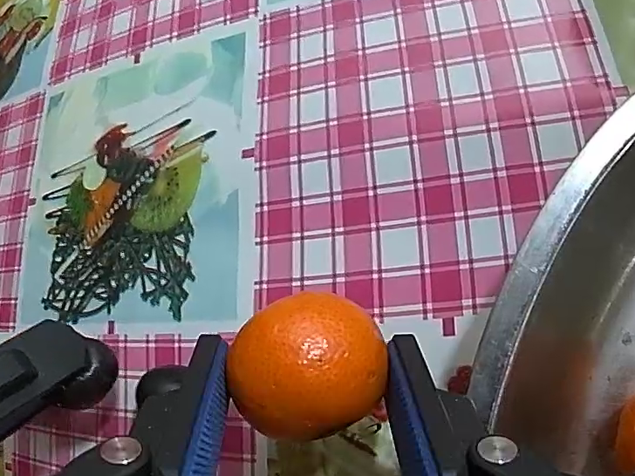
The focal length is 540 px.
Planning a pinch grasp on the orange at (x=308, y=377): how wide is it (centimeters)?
3.6 cm.
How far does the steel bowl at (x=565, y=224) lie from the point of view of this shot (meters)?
0.112 m.
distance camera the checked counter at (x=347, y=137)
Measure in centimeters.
17.6 cm.
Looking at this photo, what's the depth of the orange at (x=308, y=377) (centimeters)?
10.5 cm.
